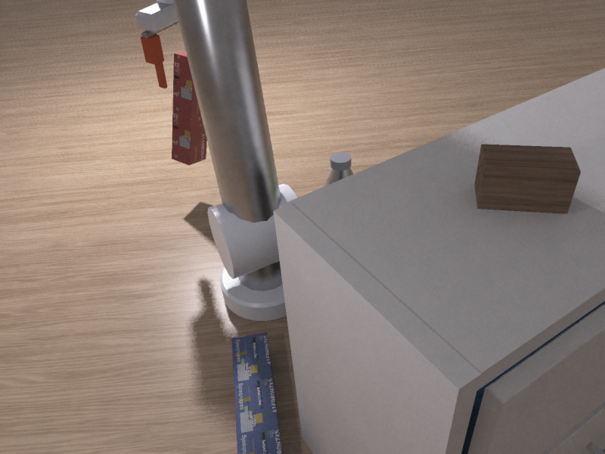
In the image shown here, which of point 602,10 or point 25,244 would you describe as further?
point 602,10

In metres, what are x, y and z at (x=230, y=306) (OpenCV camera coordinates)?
(-0.103, 0.114, 0.732)

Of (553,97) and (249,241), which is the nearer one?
(553,97)

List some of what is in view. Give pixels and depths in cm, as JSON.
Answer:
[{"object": "block", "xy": [525, 178], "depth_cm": 34.6}, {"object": "box", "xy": [186, 116], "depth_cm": 85.4}]

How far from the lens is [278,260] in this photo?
0.688 m

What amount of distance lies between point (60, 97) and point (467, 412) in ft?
4.599

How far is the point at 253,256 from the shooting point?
655mm

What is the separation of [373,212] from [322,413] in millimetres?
213

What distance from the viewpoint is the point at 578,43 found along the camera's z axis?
4.730 ft

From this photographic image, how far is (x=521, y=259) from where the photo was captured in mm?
326

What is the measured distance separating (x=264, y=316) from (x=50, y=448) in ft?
0.972

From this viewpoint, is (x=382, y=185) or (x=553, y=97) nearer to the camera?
(x=382, y=185)

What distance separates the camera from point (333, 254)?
13.40 inches

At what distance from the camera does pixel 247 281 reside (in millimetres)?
716

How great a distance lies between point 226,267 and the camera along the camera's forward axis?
2.313ft

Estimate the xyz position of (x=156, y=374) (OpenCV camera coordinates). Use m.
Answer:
(-0.189, 0.191, 0.663)

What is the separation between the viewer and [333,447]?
0.490m

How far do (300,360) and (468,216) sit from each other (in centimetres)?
20.7
